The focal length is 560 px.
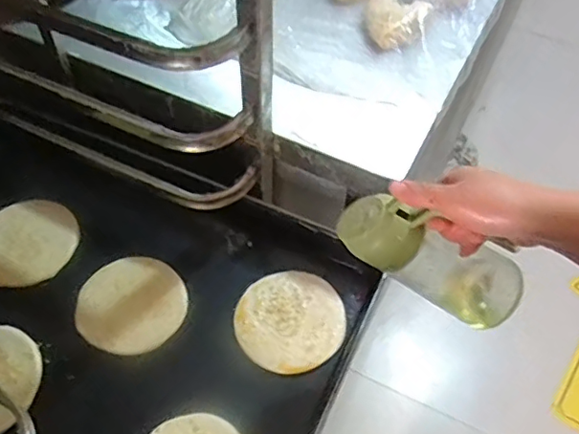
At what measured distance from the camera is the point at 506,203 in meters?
0.421

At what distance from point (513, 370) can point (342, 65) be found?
0.987 meters

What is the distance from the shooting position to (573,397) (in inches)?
53.44

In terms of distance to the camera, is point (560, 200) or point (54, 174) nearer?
point (560, 200)

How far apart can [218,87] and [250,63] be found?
22.8 centimetres

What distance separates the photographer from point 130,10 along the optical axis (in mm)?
789

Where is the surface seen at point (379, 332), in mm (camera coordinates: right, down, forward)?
(224, 287, 1402)

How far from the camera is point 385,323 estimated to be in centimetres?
140.3

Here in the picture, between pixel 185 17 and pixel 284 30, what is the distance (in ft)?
0.454

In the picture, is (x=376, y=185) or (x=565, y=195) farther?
(x=376, y=185)

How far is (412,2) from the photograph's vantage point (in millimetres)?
760

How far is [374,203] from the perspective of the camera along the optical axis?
0.496 m

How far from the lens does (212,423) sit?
574 millimetres

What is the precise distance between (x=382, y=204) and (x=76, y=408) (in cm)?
38.9

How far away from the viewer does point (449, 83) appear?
0.717 meters

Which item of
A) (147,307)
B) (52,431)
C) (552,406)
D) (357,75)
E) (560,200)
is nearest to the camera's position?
(560,200)

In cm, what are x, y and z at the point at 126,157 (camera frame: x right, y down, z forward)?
(-20.5, -7.5, 71.1)

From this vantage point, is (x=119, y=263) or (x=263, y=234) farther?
(x=263, y=234)

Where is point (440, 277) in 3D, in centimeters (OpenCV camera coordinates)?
(13.7, 5.5, 51.2)

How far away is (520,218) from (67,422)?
48.6 centimetres

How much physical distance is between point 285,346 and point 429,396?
882 millimetres

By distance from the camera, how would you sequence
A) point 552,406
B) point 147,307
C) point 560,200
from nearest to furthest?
point 560,200
point 147,307
point 552,406

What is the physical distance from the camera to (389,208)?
48.3 cm
